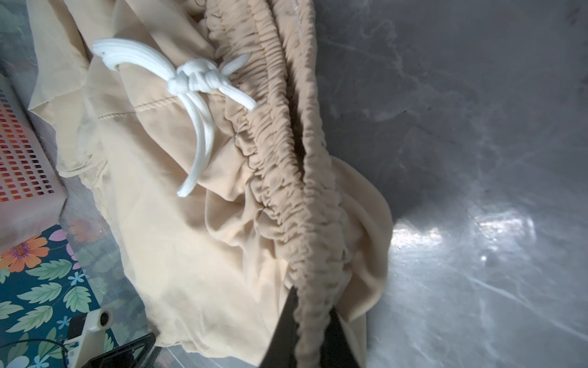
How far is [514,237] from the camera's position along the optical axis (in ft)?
0.32

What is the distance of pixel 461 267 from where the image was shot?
110 mm

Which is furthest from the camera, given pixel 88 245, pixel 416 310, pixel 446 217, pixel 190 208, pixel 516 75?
pixel 88 245

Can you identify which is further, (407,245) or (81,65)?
(81,65)

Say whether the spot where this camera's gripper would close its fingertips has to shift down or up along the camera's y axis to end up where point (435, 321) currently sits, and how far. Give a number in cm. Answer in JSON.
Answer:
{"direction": "down", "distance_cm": 3.1}

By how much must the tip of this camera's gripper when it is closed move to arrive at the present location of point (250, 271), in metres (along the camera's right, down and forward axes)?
(-0.036, 0.007, 0.041)

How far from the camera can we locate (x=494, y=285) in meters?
0.10

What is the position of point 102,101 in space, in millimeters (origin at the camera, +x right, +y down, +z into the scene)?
(-166, -58, 166)

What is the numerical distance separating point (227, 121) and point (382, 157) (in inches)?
3.74

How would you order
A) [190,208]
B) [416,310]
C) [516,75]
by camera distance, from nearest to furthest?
1. [516,75]
2. [416,310]
3. [190,208]

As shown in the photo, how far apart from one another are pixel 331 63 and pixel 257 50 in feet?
0.14

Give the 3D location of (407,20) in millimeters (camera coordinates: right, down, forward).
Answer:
(46, -68, 95)

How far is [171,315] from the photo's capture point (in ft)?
0.89

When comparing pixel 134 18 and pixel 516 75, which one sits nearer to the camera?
pixel 516 75

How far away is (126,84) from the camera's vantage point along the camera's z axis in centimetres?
13.6

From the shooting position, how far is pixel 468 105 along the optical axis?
0.303ft

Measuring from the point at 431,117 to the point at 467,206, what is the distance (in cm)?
4.5

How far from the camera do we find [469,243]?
106 mm

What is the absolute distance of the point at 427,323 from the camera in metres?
0.13

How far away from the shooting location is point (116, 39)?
125 millimetres

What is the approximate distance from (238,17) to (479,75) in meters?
0.12

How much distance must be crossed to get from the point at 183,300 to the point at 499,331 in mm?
281

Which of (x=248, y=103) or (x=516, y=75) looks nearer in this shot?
(x=516, y=75)

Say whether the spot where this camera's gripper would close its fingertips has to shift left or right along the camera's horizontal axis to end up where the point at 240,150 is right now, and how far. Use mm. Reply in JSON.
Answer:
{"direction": "left", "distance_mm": 40}

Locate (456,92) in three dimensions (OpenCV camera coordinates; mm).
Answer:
(67, -36, 93)

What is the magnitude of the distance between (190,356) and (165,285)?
0.553 feet

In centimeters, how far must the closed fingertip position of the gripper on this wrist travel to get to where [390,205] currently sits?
6.5
